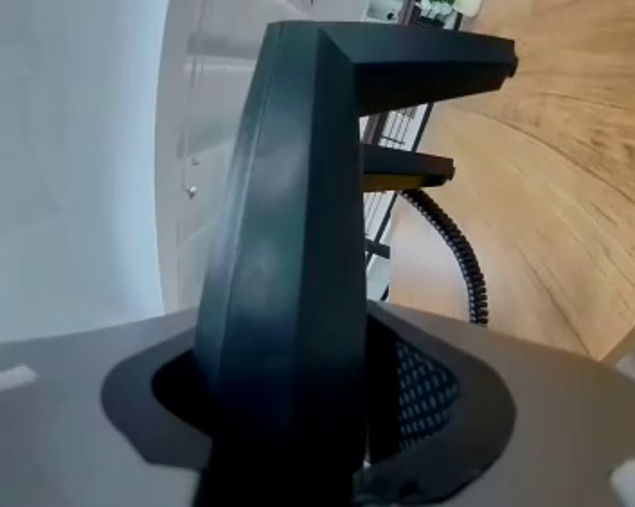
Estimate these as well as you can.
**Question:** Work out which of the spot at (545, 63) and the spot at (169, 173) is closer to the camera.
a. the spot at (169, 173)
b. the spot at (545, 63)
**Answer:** b

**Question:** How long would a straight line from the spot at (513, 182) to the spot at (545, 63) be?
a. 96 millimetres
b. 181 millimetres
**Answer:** b

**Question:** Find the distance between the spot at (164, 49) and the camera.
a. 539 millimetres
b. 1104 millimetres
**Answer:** b

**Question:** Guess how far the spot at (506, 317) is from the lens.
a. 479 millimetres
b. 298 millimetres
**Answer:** b

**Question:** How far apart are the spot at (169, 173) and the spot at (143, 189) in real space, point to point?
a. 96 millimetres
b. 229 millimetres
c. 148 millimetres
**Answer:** b

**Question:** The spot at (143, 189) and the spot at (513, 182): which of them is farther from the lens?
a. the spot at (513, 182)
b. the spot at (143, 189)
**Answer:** b

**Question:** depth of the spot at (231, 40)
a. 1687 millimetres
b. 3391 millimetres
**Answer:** b

